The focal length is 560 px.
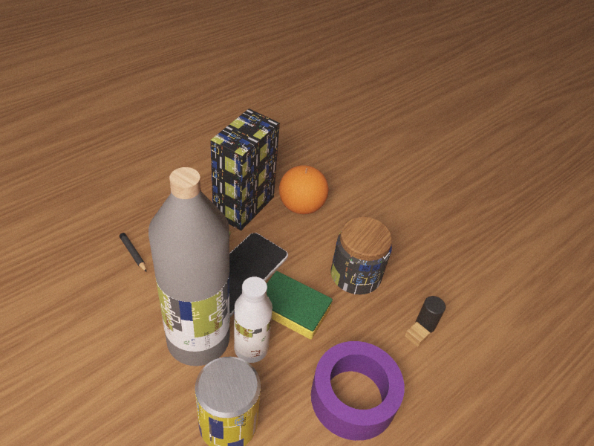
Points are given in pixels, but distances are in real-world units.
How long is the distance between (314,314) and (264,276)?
0.352 feet

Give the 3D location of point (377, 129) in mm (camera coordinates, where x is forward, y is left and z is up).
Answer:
(1144, -165, 191)

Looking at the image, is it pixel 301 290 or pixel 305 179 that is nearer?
pixel 301 290

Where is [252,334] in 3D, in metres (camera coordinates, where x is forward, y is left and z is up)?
(0.715, 0.057, -0.143)

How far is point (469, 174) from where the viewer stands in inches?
42.35

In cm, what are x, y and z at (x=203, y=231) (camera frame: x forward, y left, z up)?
(58.3, 9.8, -0.9)

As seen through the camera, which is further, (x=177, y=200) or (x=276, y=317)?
(x=276, y=317)

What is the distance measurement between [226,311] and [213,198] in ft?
0.837

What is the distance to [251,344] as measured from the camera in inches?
28.86

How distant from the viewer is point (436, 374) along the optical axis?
0.783 metres

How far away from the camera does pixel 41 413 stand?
0.698 meters

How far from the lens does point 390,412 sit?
689 millimetres

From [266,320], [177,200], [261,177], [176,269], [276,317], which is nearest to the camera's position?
[177,200]

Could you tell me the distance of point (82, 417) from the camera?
0.700 metres

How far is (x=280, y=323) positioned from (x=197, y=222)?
0.957 feet

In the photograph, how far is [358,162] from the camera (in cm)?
107.0

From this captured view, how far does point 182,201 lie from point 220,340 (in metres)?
0.253

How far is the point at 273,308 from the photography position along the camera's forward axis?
0.799m

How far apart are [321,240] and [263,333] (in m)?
0.251

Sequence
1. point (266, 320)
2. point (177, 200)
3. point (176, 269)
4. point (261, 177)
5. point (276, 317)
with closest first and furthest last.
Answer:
point (177, 200), point (176, 269), point (266, 320), point (276, 317), point (261, 177)

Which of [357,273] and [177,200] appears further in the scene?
[357,273]

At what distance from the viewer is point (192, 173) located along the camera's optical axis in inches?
22.18

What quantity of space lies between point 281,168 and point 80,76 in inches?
19.39
